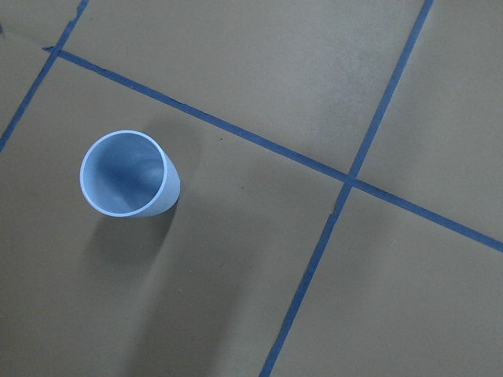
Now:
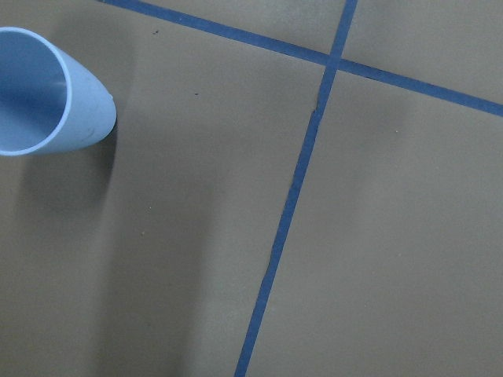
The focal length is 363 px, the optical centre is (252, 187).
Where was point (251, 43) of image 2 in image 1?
[290, 157]
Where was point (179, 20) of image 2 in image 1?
[239, 133]
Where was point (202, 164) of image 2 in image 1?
[237, 242]
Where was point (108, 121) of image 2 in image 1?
[174, 198]
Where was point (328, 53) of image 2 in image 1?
[347, 173]
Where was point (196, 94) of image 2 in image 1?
[242, 188]
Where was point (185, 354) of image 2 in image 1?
out of view
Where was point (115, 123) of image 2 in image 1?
[177, 200]
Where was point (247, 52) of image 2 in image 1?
[285, 163]
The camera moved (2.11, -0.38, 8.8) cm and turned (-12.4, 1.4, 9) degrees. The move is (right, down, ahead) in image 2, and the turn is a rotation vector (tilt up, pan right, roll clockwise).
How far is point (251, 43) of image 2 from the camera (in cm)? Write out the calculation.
Same point in image 1: (290, 157)
Lens distortion: small
With the camera's turn undone = (290, 157) rotated by (12.4, -1.4, -9) degrees = (271, 70)
Parallax in y = 70 - 43 = 27 px
Pixels from centre = 70 - 187 = -117 px
Depth = (focal length · move down - pixels from centre · move ahead) / parallax = (363 · (-0.38) - (-117) · 8.8) / 27 = (-137.94 - (-1029.6)) / 27 = 891.66 / 27 = 33.0 cm
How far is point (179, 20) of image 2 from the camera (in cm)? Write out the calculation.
Same point in image 1: (239, 133)
Lens distortion: small
With the camera's turn undone = (239, 133) rotated by (12.4, -1.4, -9) degrees = (214, 53)
Parallax in x = 214 - 179 = 35 px
Pixels from centre = 214 - 252 = -38 px
Depth = (focal length · move right - pixels from centre · move ahead) / parallax = (363 · 2.11 - (-38) · 8.8) / 35 = (765.93 - (-334.4)) / 35 = 1100.33 / 35 = 31.4 cm
